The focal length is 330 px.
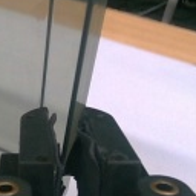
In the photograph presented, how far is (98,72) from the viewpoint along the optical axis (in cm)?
25.5

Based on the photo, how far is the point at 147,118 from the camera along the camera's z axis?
0.226 m

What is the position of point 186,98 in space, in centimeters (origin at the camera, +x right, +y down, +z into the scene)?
(6.0, 0.1, 24.8)

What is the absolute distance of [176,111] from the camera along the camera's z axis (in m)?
0.237

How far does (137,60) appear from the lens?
27.6cm

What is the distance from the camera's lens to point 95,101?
0.230 metres

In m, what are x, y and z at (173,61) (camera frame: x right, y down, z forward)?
(0.058, -0.028, 0.282)

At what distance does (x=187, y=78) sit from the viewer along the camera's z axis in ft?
0.875

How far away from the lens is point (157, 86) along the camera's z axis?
0.254 metres

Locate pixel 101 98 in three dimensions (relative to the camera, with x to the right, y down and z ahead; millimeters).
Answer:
(2, 1, 234)

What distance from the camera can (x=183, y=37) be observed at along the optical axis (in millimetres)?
357

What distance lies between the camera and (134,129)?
21.6 centimetres
